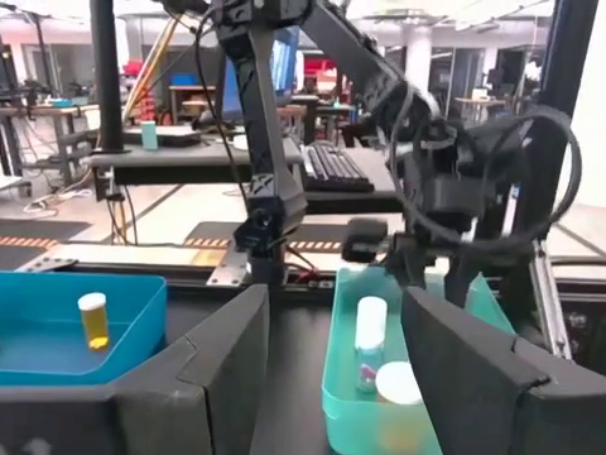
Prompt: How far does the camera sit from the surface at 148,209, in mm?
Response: 3505 mm.

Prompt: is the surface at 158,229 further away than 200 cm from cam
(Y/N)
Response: Y.

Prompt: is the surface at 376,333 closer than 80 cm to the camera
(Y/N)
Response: Y.

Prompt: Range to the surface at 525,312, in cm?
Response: Approximately 55.8 cm.

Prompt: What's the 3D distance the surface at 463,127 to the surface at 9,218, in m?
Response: Best guess: 3.870 m.

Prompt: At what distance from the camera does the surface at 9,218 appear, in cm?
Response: Close to 331.0 cm.

